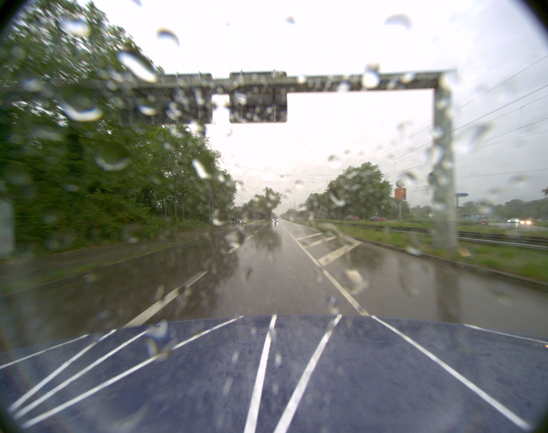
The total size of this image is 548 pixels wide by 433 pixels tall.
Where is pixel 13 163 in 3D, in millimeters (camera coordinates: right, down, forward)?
(-9821, -2074, 7216)

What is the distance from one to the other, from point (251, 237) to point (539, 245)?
16500 mm

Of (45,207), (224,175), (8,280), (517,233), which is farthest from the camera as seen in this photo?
(224,175)

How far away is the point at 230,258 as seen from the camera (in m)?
8.08

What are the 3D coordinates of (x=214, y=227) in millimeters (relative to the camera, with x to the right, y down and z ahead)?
(-9457, 1446, 30264)

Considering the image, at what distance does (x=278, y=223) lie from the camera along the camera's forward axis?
73847 mm

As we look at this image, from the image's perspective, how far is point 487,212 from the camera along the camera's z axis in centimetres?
2453

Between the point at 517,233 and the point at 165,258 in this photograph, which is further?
the point at 517,233

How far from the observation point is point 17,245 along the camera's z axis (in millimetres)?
7575

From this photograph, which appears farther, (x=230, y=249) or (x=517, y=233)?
(x=517, y=233)

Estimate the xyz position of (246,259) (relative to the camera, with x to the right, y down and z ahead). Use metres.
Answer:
(-1.16, 1.66, 7.89)

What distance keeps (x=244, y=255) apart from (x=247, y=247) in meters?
1.97

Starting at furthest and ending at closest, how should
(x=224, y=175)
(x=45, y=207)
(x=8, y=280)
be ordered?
(x=224, y=175), (x=45, y=207), (x=8, y=280)

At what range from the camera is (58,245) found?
29.2ft

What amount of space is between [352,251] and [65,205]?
49.1 feet

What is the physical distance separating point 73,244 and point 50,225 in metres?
1.49

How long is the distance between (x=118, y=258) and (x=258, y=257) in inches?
240

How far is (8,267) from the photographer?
6.74 metres

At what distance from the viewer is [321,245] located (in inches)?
437

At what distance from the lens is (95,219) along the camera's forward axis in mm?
10660

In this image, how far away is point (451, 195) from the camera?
6.25m

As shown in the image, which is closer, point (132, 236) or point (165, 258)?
point (165, 258)

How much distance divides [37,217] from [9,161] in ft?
8.62
